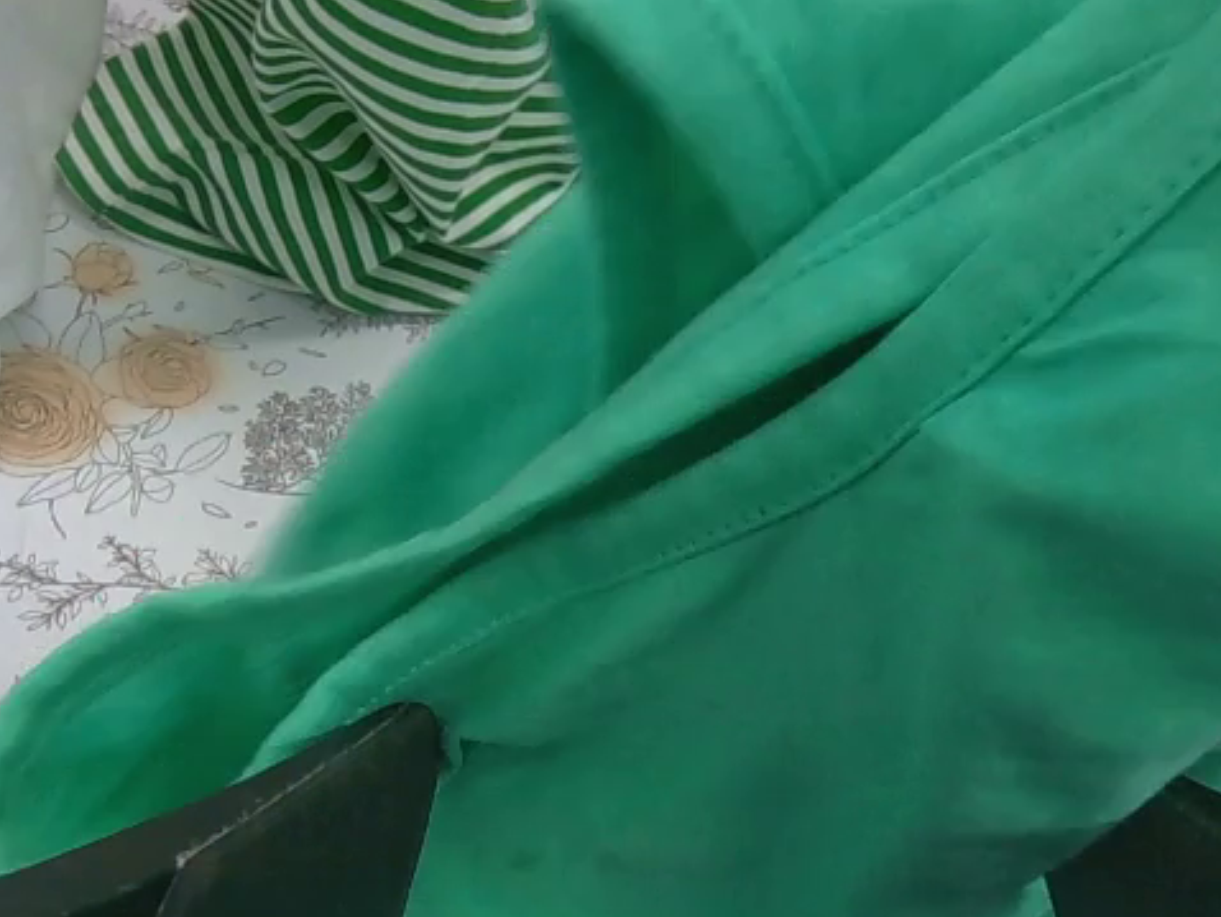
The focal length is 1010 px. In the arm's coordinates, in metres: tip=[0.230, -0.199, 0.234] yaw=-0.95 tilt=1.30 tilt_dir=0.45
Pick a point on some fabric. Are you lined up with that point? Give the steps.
Fabric: at (951, 450)
Where the gripper would land, going straight down: (726, 733)
Gap right in the picture ≈ -0.013 m (as if seen from straight overhead; perspective puts the point's pixel right of the landing spot)
Gap up in the picture ≈ 0.011 m
Picture right, in the arm's axes = (cos(yaw), sin(yaw)) = (cos(-0.95), sin(-0.95)) = (0.582, -0.813)
Picture up, in the arm's axes = (-sin(yaw), cos(yaw)) = (0.813, 0.582)
Move = gap right * picture right + gap up * picture up = -0.013 * (0.582, -0.813) + 0.011 * (0.813, 0.582) = (0.001, 0.017) m
New position = tip + move = (0.230, -0.199) + (0.001, 0.017) = (0.231, -0.182) m
Length of the move = sqrt(0.001^2 + 0.017^2) = 0.017 m
Lined up (within 0.02 m)? 0.017 < 0.02, so yes
